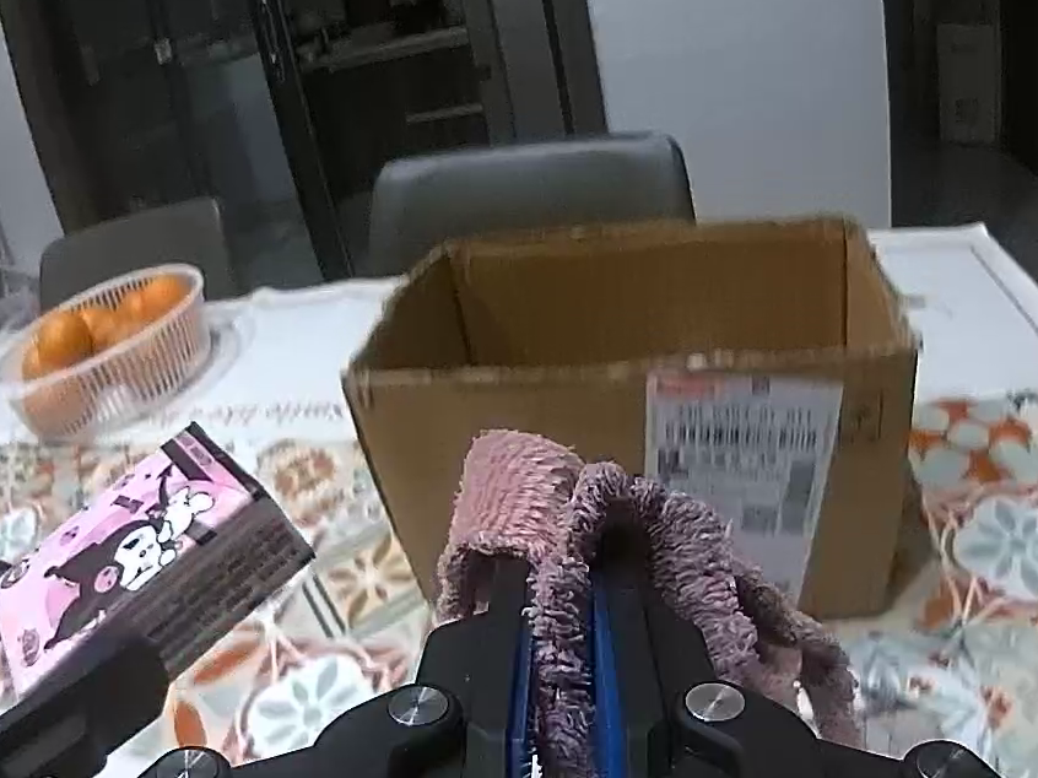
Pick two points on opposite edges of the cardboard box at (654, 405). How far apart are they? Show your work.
Real span: about 22.7 cm
Edges: (344, 385), (910, 423)
Span in the image = sqrt((910 - 344)^2 + (423 - 385)^2) = 567 px
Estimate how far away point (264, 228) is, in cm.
188.9
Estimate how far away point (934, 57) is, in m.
3.098
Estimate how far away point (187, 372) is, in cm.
69.3
